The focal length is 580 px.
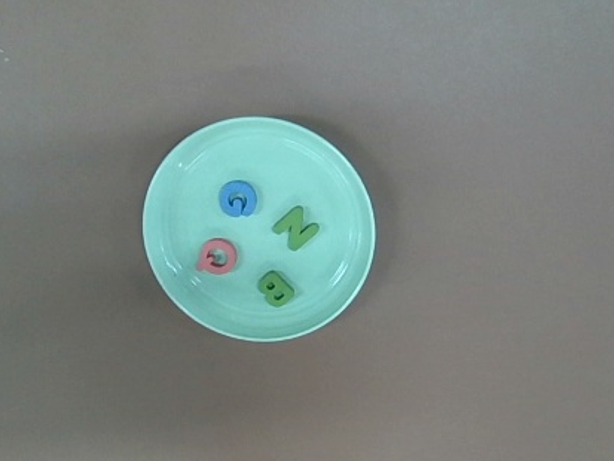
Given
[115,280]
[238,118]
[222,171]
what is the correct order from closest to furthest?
1. [238,118]
2. [222,171]
3. [115,280]

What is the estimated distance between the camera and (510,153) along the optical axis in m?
0.490

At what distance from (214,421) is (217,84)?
325 millimetres

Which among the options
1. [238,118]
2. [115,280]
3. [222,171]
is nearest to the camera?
[238,118]

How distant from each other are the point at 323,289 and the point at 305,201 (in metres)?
0.082

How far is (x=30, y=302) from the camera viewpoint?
0.555m

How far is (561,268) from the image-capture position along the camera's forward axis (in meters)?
0.513

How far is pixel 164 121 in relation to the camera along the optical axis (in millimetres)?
503

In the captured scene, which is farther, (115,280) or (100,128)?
(115,280)

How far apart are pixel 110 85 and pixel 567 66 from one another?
376 mm

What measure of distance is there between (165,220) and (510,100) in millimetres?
310

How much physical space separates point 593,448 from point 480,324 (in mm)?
192

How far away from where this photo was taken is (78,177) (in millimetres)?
521

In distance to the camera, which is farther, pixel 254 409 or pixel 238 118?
pixel 254 409

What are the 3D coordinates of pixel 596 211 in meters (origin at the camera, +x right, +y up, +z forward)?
(0.258, 0.017, 0.497)

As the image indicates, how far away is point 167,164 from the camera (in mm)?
487

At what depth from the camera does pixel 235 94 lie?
0.494 metres

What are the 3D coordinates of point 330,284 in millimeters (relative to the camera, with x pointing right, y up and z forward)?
(22, -50, 522)

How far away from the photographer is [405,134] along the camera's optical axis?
492 mm

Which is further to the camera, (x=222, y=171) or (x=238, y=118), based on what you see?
(x=222, y=171)

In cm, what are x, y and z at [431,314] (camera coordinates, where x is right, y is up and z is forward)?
(11.8, -7.9, 53.2)

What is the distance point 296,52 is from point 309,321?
0.230m

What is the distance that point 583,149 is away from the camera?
484mm
